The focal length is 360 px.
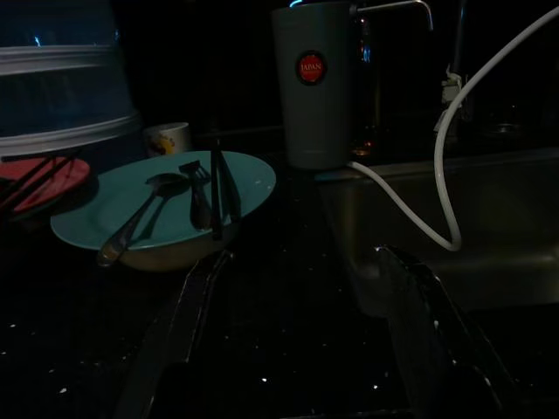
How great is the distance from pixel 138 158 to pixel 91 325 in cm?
39.2

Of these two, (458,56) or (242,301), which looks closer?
(242,301)

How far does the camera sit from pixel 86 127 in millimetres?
506

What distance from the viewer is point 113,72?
1.792ft

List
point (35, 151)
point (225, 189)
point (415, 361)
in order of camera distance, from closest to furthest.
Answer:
1. point (415, 361)
2. point (225, 189)
3. point (35, 151)

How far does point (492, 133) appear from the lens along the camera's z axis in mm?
657

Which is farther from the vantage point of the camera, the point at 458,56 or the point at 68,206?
the point at 458,56

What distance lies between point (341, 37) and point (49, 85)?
0.418m

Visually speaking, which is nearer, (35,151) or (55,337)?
(55,337)

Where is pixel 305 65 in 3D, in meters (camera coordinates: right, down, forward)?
(0.034, -0.210, 0.524)

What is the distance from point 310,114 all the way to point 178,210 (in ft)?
0.963

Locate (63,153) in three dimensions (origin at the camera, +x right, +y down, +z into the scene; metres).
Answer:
(-0.305, -0.076, 0.494)

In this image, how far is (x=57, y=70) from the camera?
470mm

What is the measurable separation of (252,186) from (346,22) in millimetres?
306

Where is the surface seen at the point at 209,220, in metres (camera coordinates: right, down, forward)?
(-0.060, 0.010, 0.292)

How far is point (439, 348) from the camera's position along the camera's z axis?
6.8 cm

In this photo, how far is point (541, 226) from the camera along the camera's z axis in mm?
653

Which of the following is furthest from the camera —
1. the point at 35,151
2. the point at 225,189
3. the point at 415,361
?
the point at 35,151

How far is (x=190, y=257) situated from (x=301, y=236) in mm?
130

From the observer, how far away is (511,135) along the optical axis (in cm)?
65.0

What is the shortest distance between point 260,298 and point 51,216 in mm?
221

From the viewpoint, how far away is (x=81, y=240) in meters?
0.295

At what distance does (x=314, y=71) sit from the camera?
526 mm
